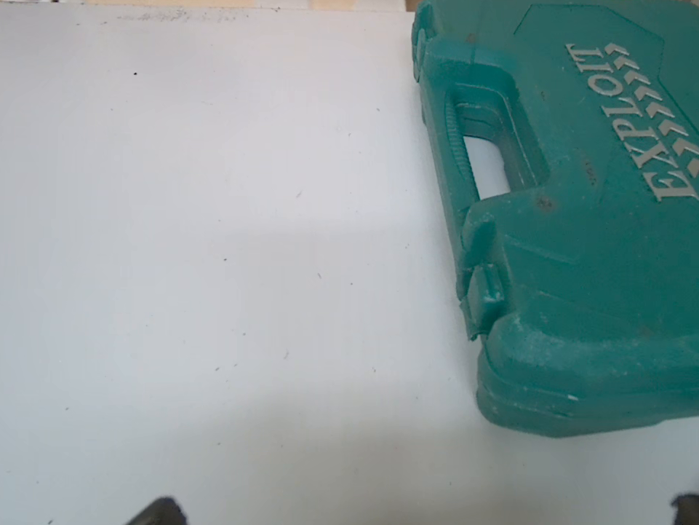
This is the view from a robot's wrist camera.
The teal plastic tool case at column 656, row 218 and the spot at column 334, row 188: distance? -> That's roughly 15.5 centimeters.
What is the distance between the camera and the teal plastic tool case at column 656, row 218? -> Roughly 17.2 centimeters.
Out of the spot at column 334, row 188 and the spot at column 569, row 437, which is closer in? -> The spot at column 569, row 437 is closer.
